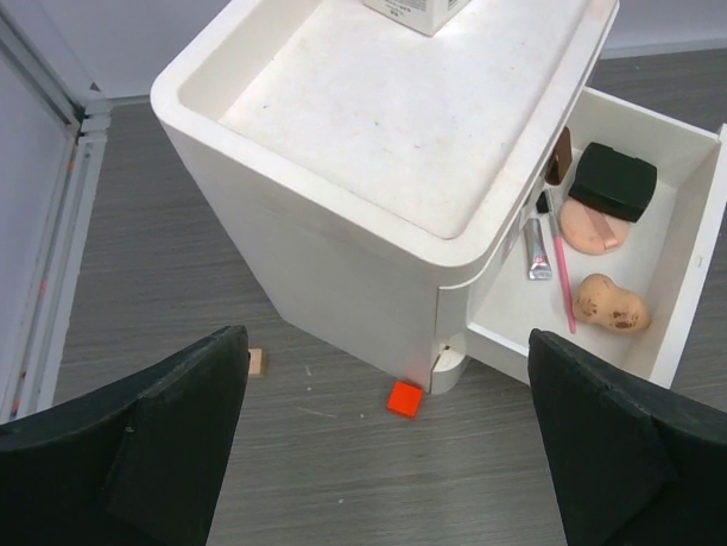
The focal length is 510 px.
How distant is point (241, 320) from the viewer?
0.517 metres

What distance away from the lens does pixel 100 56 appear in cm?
63.6

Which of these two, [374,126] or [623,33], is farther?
[623,33]

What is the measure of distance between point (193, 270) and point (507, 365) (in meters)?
0.343

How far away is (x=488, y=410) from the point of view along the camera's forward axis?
453 millimetres

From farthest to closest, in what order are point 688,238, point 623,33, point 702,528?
point 623,33 → point 688,238 → point 702,528

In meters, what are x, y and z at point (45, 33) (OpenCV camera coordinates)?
(-0.359, -0.271, 0.603)

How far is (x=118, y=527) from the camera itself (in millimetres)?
82

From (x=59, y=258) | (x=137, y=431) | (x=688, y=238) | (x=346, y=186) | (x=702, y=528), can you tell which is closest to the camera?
(x=702, y=528)

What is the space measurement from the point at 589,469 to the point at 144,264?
53.6cm

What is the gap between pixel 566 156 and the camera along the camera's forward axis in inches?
13.08

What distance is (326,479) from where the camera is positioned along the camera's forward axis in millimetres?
441

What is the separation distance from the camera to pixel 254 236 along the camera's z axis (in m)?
0.348

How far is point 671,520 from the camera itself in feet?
0.232

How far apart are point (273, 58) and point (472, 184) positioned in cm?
15.8

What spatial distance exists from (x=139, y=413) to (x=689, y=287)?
0.359m

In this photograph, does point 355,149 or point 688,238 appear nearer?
point 355,149

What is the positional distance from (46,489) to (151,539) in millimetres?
34

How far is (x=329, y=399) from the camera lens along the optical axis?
473 mm

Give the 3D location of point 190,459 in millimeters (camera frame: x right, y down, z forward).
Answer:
(-36, 40, 110)

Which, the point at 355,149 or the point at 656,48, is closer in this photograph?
the point at 355,149

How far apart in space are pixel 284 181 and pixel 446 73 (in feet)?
0.435

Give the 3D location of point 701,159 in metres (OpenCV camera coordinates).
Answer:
(0.282, -0.094, 0.409)
